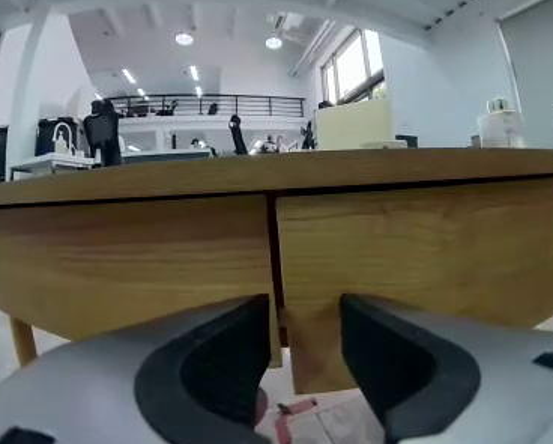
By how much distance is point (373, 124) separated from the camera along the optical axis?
0.306 m

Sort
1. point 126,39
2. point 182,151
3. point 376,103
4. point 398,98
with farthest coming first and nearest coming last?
point 126,39 > point 398,98 > point 182,151 > point 376,103

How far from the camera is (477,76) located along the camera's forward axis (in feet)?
6.509

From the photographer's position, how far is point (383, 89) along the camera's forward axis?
4345 mm

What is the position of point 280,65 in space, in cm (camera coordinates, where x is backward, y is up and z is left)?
(-639.2, 509.9, -0.1)

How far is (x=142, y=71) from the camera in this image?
18.786 feet

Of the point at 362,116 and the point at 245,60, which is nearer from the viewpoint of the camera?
the point at 362,116

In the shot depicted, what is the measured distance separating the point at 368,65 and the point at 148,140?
726.1 centimetres

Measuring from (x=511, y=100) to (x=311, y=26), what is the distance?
6099 mm

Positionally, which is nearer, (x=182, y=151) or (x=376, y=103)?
(x=376, y=103)

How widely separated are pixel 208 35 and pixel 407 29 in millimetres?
6103

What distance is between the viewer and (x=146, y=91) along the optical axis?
6041 mm

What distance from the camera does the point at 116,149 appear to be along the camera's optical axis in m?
2.079

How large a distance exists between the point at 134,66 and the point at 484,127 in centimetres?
853.1

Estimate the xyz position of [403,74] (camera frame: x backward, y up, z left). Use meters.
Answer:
(-3.260, 2.719, -2.337)

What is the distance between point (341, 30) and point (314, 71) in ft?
5.637

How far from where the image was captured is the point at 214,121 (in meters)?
6.967

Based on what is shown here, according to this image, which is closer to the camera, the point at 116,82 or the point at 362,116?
the point at 362,116

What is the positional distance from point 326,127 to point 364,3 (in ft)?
11.472

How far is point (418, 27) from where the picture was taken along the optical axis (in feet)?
7.772

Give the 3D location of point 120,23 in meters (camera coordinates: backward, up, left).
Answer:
(-4.627, 5.583, 4.922)

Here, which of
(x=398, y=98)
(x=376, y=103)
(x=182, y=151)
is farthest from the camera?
(x=398, y=98)

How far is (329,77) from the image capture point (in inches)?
247.71
